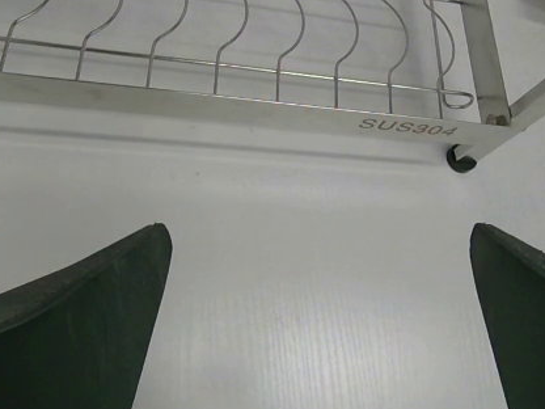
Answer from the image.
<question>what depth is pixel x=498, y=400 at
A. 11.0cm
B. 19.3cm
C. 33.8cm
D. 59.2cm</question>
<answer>C</answer>
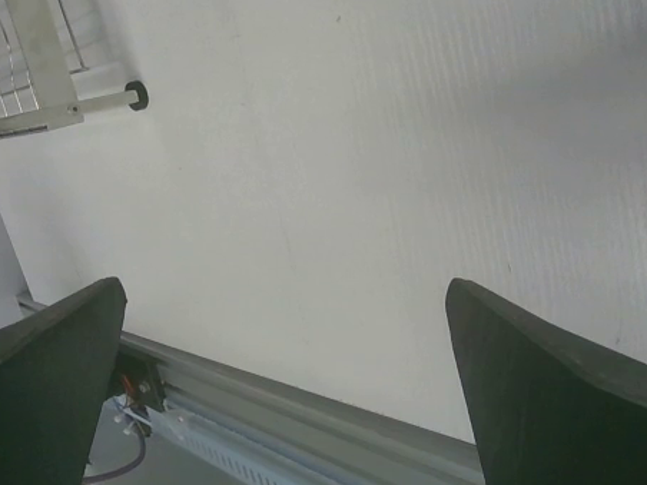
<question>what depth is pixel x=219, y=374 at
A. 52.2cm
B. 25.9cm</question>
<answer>A</answer>
